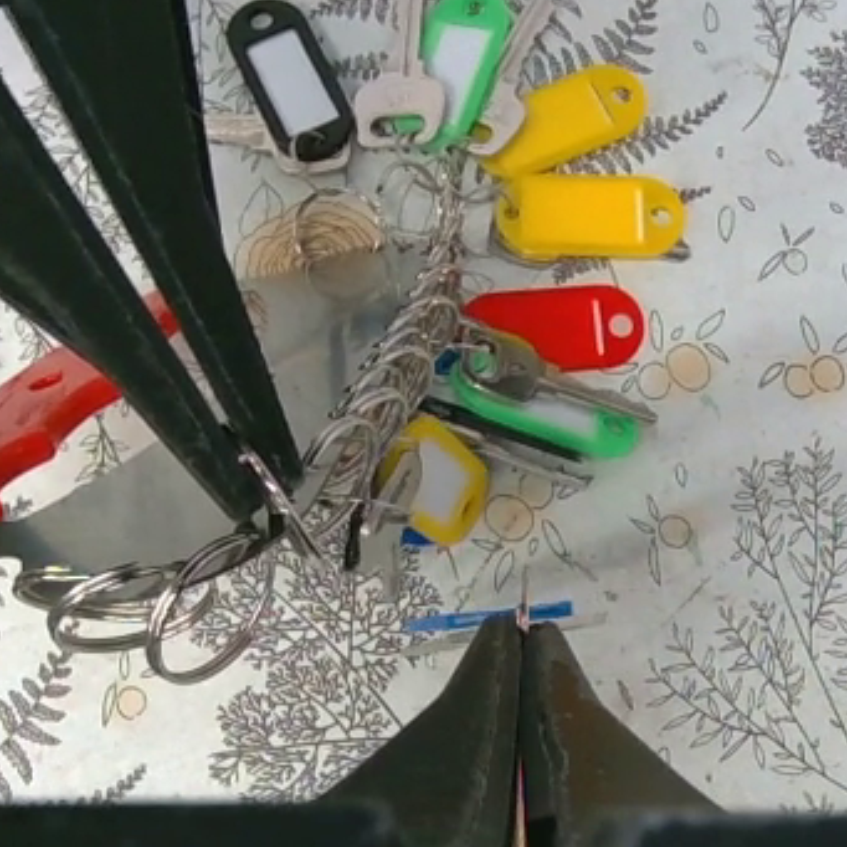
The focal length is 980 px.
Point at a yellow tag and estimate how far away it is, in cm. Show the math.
Pixel: (587, 108)
Endpoints: (510, 142), (641, 88)
Span in the image = √((641 − 510)² + (142 − 88)²) = 142 px
Actual span ≈ 3.8 cm
Depth = focal length × actual span ÷ span in the image = 980 × 3.8 ÷ 142 = 26.2 cm
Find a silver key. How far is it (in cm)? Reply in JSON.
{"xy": [505, 113], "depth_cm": 25.4}
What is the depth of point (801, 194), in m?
0.258
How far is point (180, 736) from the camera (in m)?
0.232
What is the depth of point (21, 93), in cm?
25.0
